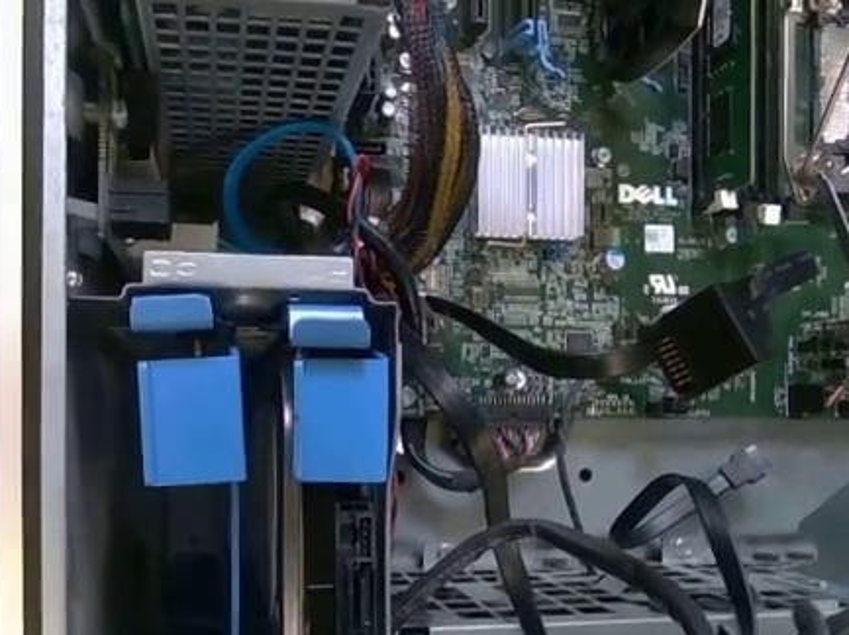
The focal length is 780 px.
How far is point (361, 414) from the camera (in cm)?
16.5
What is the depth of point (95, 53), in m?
0.171
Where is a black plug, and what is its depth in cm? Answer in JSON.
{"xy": [716, 334], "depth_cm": 28.8}
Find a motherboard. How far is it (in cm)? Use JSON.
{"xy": [691, 173], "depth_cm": 31.8}
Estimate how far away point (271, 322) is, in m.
0.170
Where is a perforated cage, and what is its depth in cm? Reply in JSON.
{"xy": [246, 65], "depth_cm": 18.4}
